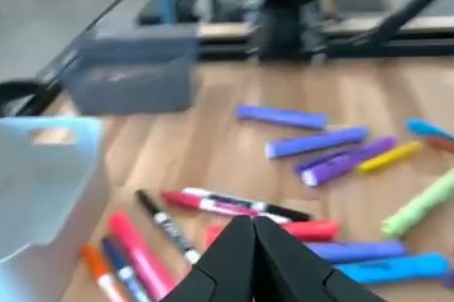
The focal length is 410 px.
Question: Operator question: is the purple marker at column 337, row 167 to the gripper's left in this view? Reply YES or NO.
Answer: NO

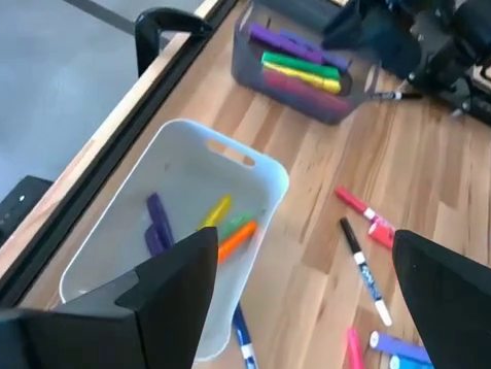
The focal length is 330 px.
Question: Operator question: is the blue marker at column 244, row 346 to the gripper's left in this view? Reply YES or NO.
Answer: YES

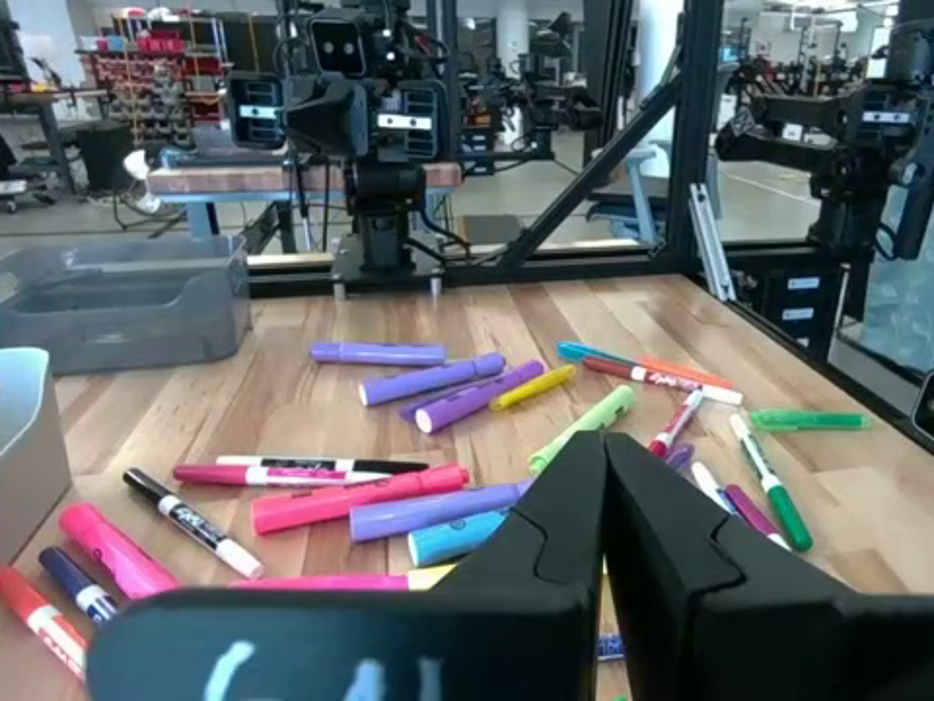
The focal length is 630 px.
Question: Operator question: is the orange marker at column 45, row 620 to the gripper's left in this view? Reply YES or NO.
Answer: YES

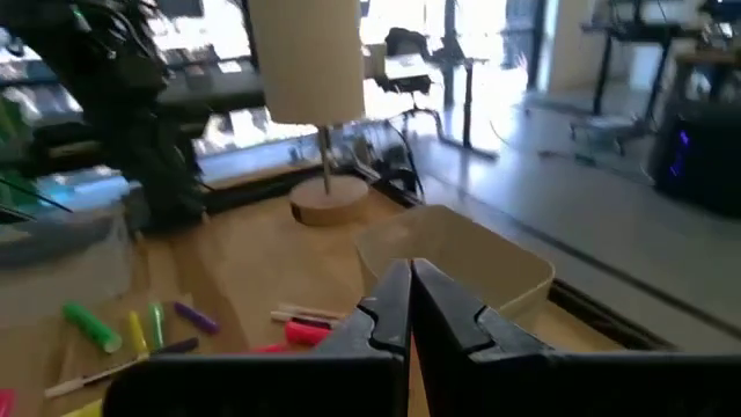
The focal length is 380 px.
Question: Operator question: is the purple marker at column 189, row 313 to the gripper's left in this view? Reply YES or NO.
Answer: YES

